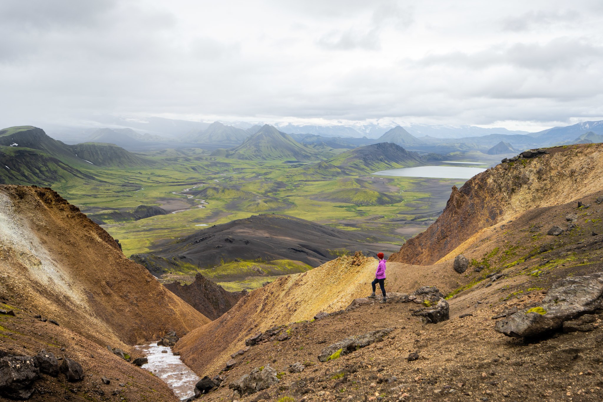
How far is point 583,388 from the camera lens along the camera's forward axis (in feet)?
31.8

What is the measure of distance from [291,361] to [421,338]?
8652 millimetres

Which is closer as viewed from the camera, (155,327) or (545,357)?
(545,357)

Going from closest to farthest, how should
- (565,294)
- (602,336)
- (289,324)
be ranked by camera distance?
(602,336) → (565,294) → (289,324)

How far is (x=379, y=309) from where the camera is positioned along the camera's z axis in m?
24.5

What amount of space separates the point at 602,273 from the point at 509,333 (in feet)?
19.4

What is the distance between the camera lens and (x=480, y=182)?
203 ft

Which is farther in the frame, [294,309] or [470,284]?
[294,309]

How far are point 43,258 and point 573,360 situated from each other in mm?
49050

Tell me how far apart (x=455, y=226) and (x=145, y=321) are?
5351 cm

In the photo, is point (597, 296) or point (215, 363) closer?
point (597, 296)

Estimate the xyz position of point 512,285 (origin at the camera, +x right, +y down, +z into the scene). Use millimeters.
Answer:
(14013, 5641, 21781)

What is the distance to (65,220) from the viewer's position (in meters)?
47.0

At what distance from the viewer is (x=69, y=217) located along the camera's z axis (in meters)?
47.7

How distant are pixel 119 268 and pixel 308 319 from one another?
104 ft

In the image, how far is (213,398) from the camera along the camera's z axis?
70.5ft

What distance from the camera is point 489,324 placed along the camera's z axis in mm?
16297

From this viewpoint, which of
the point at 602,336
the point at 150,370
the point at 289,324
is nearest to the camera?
the point at 602,336

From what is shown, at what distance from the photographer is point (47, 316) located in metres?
30.3

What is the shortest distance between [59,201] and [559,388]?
2307 inches

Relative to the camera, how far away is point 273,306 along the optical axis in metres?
41.4

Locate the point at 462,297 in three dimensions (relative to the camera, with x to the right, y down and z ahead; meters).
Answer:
(12.80, 7.66, 26.05)

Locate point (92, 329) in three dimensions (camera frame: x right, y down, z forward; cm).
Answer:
(-2254, 1387, 3538)
